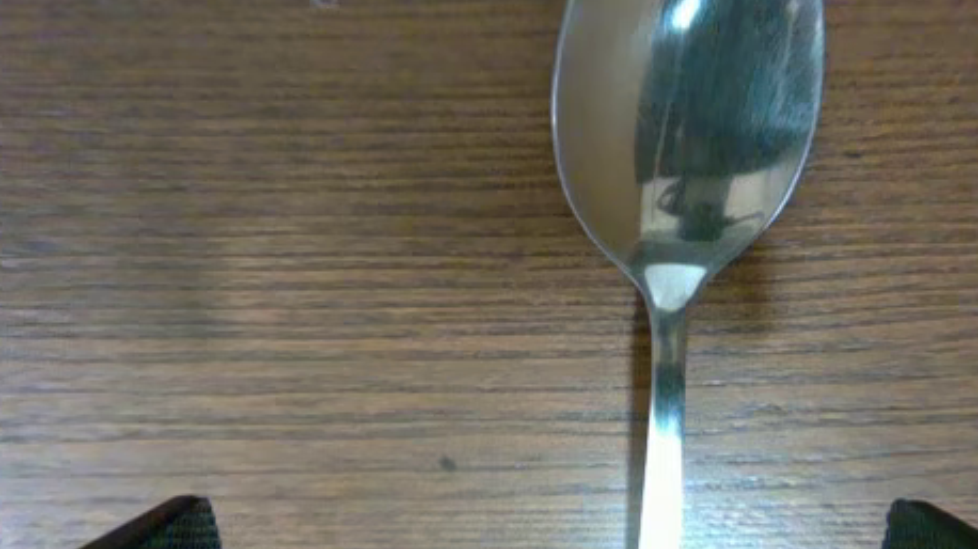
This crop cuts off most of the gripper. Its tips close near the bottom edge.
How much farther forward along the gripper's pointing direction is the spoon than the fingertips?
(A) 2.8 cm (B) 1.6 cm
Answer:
(A)
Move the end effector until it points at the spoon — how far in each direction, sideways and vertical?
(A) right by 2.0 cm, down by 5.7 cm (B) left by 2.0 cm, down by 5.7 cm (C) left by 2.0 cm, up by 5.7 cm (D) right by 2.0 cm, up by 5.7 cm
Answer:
(D)
